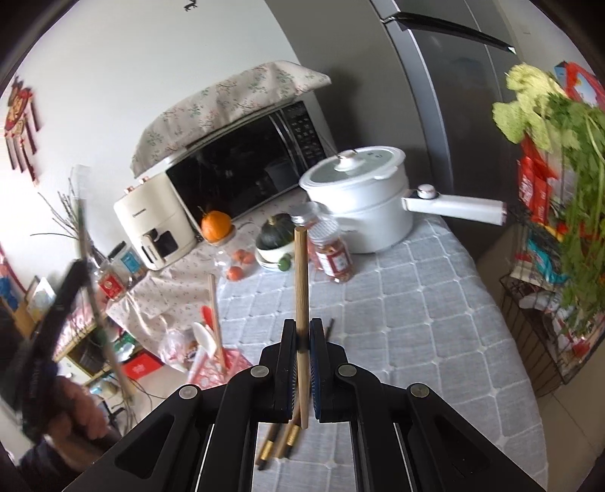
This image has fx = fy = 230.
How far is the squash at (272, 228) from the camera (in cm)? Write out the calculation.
Actual span: about 7.6 cm
Opposite edges: (268, 218), (280, 247)
Span in the image = sqrt((280 - 268)^2 + (247 - 218)^2) = 31 px
Distance = focal length * actual span / span in the image = 230 * 7.6 / 31 = 56.4 cm
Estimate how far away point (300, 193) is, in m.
0.717
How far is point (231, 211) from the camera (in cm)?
64.5
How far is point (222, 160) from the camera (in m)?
0.563
